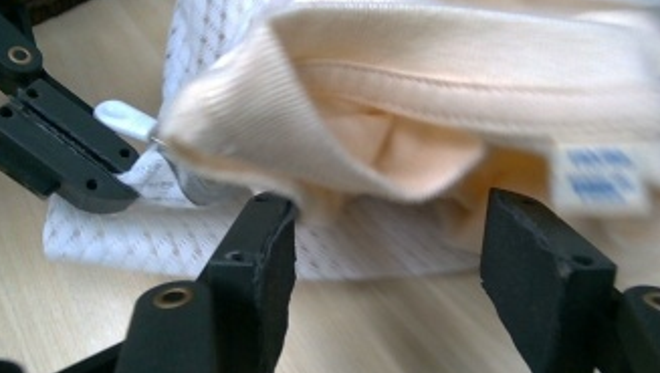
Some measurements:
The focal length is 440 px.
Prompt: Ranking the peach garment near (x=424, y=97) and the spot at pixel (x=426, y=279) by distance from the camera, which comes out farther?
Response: spot at pixel (x=426, y=279)

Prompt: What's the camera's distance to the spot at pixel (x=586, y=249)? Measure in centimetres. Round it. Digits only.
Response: 7

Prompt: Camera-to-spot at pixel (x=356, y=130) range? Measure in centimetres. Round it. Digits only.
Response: 9

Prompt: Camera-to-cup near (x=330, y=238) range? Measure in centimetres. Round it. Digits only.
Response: not visible

